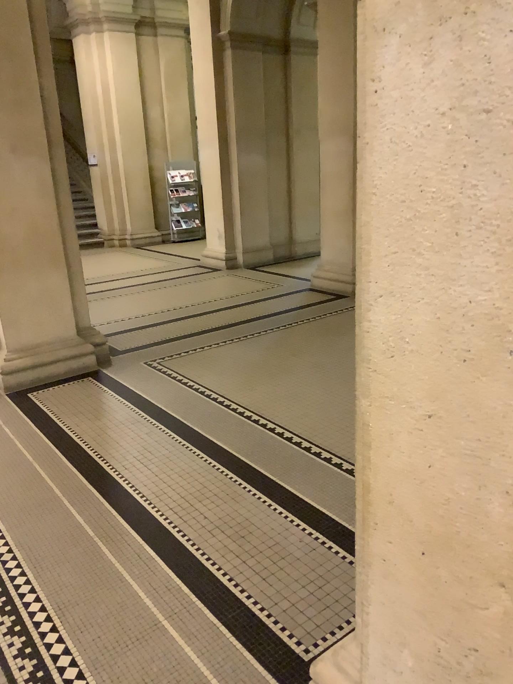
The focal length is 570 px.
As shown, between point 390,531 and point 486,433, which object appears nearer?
point 486,433

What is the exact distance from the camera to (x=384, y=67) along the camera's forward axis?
34.5 inches

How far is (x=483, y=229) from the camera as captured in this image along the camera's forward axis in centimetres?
81

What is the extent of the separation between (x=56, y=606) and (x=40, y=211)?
117 inches

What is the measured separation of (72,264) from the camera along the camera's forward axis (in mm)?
4492

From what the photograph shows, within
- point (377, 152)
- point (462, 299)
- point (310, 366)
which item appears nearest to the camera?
point (462, 299)

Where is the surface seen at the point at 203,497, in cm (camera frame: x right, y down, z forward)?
(-26, 79, 277)

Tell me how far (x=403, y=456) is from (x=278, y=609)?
129cm

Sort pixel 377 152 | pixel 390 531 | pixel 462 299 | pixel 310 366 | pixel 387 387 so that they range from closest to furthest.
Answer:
pixel 462 299 < pixel 377 152 < pixel 387 387 < pixel 390 531 < pixel 310 366

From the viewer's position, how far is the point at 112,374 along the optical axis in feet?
14.6

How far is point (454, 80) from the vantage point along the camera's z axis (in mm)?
791

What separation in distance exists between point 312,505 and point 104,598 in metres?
1.00

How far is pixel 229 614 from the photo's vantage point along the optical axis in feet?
6.68

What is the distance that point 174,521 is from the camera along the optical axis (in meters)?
2.59

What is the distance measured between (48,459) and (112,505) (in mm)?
683

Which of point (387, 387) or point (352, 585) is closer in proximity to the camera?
point (387, 387)

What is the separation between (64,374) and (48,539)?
210 cm

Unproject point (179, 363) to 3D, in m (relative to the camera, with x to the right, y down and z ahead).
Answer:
(-0.62, 0.23, 4.58)

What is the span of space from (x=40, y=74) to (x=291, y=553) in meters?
3.68

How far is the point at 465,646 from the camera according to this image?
1012 millimetres

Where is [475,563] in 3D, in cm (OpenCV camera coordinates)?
(37, 38, 95)

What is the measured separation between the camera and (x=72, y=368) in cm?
445

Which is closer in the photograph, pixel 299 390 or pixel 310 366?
pixel 299 390
